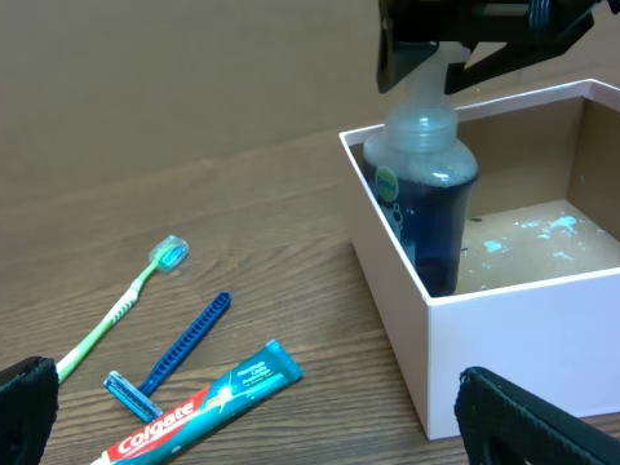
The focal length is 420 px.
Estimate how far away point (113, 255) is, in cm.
44.7
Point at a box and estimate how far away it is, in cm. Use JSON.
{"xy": [552, 317], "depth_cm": 17.5}
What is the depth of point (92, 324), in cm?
36.1
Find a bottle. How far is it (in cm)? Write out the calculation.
Position in the image: (419, 162)
Edge pixels: (372, 193), (476, 162)
Apparent span = √((476 − 372)² + (193 − 162)²) = 109 px
True span ≈ 6.1 cm
Depth = focal length × true span ÷ apparent span = 420 × 6.1 ÷ 109 = 23.5 cm
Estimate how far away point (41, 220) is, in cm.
56.1
